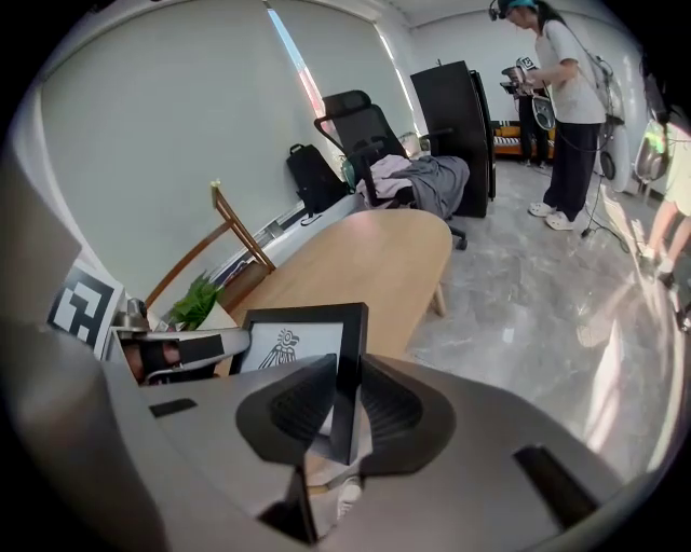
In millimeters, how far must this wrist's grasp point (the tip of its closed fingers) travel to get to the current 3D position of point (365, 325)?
29

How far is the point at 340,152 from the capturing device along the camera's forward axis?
4.178 feet

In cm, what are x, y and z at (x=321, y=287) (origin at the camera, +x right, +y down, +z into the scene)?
(-6.5, 3.0, 40.3)

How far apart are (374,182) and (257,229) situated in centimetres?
78.6

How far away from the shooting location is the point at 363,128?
926 mm

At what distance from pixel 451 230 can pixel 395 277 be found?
84.5cm

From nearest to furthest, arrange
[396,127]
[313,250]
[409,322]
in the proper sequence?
1. [409,322]
2. [313,250]
3. [396,127]

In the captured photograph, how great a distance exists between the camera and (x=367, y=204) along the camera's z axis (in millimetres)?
901

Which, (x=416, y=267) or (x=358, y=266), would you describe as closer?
(x=416, y=267)

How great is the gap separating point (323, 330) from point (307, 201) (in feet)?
3.644

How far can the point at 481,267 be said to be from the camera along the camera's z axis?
30.25 inches

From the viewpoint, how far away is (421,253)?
13.85 inches

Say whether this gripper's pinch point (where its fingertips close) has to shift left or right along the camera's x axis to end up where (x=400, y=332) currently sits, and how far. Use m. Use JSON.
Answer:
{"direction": "right", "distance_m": 0.092}

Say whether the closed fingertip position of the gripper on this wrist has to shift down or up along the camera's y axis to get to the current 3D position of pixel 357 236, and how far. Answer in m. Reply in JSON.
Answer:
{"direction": "up", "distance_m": 0.178}

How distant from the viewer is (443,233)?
374 millimetres

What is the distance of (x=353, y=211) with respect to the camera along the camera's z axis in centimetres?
122.6

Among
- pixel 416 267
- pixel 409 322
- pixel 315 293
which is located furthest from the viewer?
pixel 315 293

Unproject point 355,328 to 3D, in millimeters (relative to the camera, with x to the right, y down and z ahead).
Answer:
(6, 39, 118)

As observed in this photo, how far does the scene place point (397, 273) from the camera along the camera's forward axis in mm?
340

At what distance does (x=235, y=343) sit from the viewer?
5.46 inches

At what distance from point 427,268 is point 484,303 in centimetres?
59.7

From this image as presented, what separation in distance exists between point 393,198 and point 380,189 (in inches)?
3.38

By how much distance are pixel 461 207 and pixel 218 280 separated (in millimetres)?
1862

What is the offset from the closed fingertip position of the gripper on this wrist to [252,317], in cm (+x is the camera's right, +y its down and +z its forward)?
(-10.4, -0.4, 6.5)

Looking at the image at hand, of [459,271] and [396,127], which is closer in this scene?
[459,271]

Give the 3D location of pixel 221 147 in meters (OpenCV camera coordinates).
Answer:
(-0.749, -0.768, 0.678)
